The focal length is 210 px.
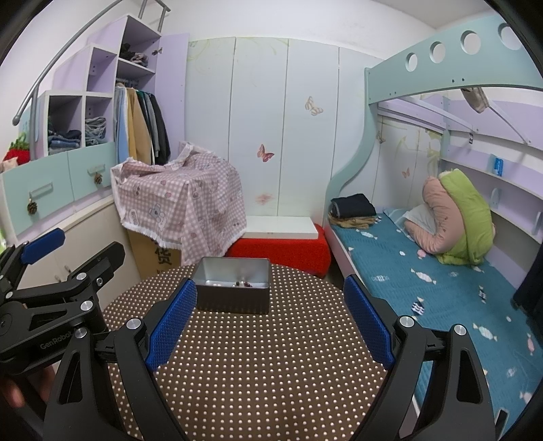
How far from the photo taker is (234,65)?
1.227 metres

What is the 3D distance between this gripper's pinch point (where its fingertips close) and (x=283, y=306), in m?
0.296

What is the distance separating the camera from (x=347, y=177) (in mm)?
1550

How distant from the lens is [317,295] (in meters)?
0.423

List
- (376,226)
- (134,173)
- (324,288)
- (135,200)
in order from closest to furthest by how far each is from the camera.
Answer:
(324,288) → (135,200) → (134,173) → (376,226)

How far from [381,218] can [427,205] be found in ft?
1.415

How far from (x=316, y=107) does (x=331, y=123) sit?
17.0cm

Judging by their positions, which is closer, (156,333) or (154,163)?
(156,333)

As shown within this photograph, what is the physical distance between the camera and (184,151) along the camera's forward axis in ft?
4.437

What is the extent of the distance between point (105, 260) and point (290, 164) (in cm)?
155.4

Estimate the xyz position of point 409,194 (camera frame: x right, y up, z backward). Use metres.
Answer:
(1.297, 0.293, -1.596)

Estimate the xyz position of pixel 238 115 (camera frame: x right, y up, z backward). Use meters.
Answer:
(-0.219, 0.825, -1.398)

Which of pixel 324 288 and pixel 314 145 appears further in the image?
pixel 314 145

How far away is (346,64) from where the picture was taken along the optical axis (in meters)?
1.191

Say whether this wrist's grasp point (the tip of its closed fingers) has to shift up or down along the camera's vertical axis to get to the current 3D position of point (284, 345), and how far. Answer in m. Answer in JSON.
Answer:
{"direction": "down", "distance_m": 0.163}

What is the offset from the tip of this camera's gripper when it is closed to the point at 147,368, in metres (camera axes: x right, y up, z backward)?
(-0.040, -0.010, 0.081)

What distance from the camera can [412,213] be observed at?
1298mm

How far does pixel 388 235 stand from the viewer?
1321mm

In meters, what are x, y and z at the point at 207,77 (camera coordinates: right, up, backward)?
(-0.457, 1.128, -1.260)

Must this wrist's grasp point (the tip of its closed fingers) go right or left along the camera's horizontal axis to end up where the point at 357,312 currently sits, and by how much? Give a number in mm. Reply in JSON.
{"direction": "right", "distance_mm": 43}

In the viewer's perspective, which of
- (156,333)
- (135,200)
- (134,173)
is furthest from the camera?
(134,173)

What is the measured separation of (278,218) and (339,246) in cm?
55.7

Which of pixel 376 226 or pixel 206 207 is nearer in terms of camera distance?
pixel 206 207

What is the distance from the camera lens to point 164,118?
1.302 metres

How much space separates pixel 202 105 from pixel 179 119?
0.207m

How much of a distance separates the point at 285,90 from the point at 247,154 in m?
0.576

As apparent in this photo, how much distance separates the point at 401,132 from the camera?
1.374 meters
